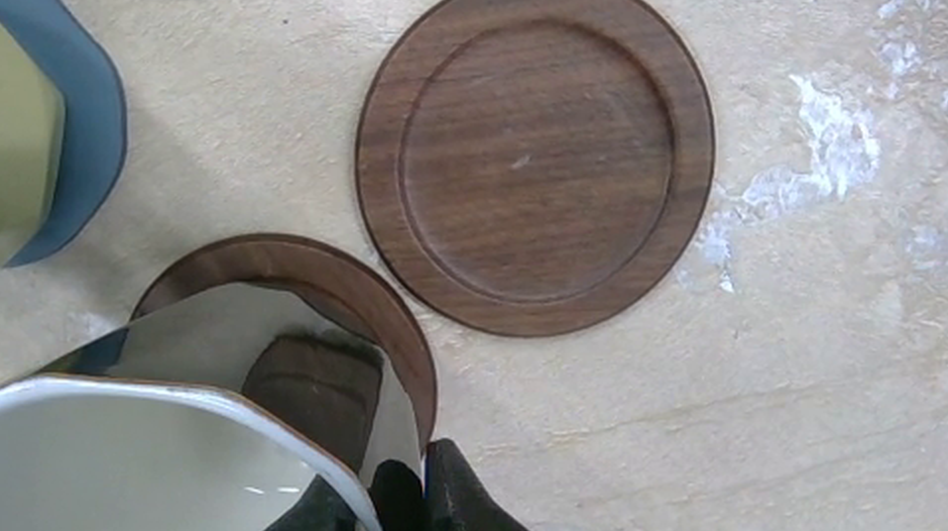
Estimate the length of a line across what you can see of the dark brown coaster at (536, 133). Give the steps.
Actual span ≈ 8.9 cm
Edges: (357, 154), (712, 154)
Span in the image = 712 - 357 = 355 px
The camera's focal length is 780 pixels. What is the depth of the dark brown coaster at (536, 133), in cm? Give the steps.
Distance from the camera = focal length · actual span / span in the image = 780 · 8.9 / 355 = 19.6 cm
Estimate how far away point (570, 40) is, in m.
0.187
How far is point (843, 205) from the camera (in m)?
0.201
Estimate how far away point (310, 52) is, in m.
0.196
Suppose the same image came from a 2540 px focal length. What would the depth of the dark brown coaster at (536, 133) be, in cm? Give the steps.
Distance from the camera = focal length · actual span / span in the image = 2540 · 8.9 / 355 = 63.7 cm
